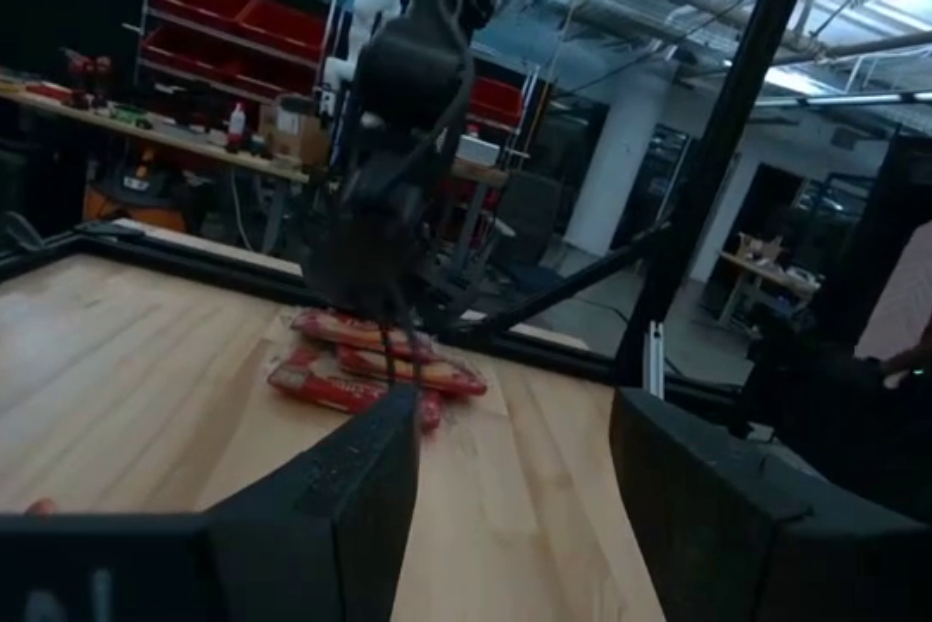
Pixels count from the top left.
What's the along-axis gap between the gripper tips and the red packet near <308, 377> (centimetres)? 37.6 cm
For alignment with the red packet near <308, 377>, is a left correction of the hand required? yes
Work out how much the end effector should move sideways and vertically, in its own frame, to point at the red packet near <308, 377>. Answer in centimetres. 16.5 cm to the left, 17.7 cm down
